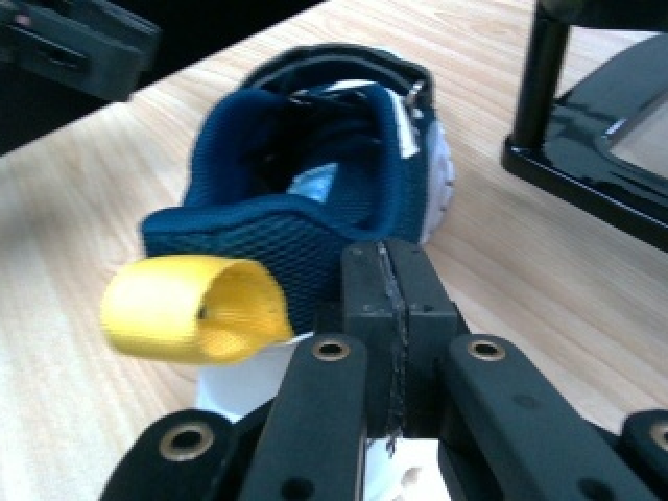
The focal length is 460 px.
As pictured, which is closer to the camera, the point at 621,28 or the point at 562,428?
the point at 562,428

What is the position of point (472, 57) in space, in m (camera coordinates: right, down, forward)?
(0.096, -0.134, 0.311)

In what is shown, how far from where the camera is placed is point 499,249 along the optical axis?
0.203m

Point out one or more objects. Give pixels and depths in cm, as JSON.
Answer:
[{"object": "light wooden table", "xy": [34, 314], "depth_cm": 22.3}]

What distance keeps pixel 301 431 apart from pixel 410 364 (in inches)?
1.09

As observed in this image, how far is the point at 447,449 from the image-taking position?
0.240ft

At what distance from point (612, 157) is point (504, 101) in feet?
0.271

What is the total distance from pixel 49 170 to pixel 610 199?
333mm

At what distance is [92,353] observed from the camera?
7.96 inches

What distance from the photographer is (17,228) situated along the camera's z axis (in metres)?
0.269

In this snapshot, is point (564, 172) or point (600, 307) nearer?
point (600, 307)

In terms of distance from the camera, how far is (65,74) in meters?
0.180

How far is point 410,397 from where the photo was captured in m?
0.078

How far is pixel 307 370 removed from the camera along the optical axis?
0.214ft

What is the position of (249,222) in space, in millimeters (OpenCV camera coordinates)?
(-21, -7, 114)

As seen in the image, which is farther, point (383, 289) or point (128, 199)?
point (128, 199)

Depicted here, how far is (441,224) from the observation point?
21.8 cm

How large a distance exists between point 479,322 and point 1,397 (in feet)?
0.670
